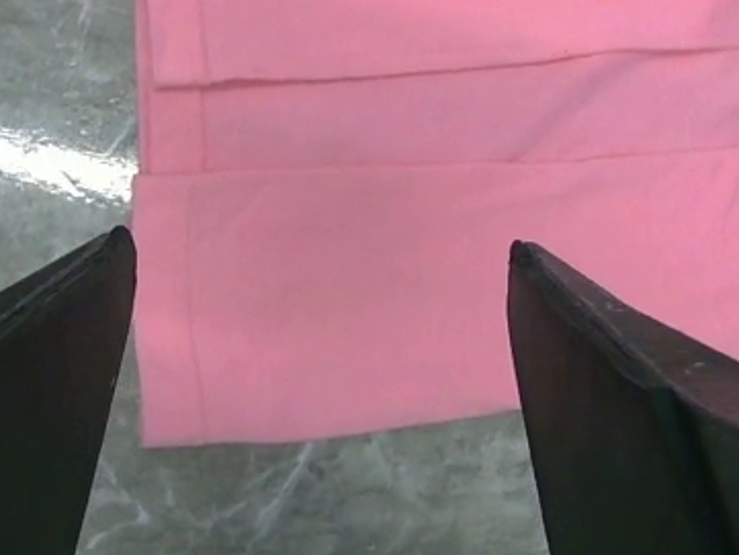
[request] Compute the distance between the fingertips and the pink cloth at pixel 737,115.
[A] 1261 mm
[B] 650 mm
[C] 335 mm
[reply] C
